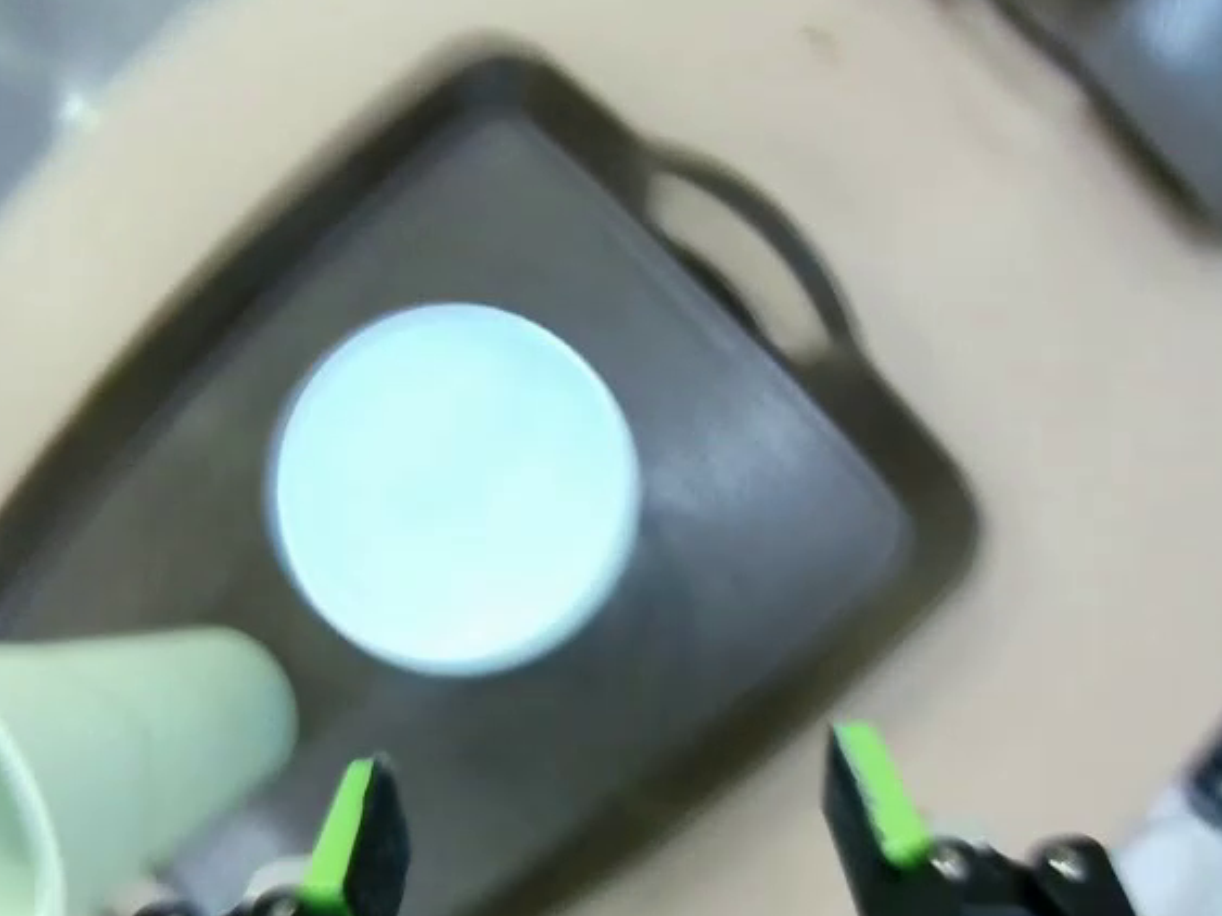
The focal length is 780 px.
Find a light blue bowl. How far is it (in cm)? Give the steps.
Pixel: (452, 487)
Opposite edges: (325, 360), (584, 620)
Size in pixels = √((584 - 325)² + (620 - 360)²) = 367 px
True size ≈ 11.8 cm
Depth = focal length · true size / size in pixels = 780 · 11.8 / 367 = 25.1 cm
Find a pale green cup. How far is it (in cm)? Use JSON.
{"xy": [59, 780], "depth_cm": 14.9}
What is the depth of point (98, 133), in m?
0.307
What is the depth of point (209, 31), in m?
0.303
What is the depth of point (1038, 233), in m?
0.269
